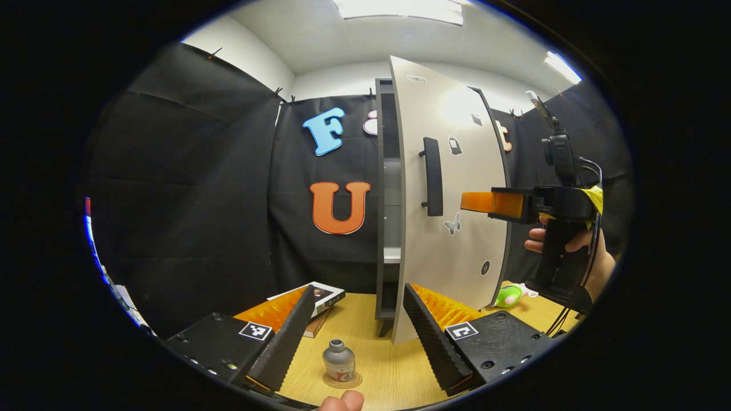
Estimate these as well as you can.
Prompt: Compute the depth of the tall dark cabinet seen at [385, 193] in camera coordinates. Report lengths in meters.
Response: 0.448 meters.

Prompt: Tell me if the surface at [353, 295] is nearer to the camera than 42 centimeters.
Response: no

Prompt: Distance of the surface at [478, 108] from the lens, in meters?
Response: About 0.385 meters.

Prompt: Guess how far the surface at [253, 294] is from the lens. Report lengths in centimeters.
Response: About 72.1 centimeters.

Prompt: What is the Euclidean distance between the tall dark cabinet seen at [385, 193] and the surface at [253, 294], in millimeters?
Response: The distance is about 885 millimeters.

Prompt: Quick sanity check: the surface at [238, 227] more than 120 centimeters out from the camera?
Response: no

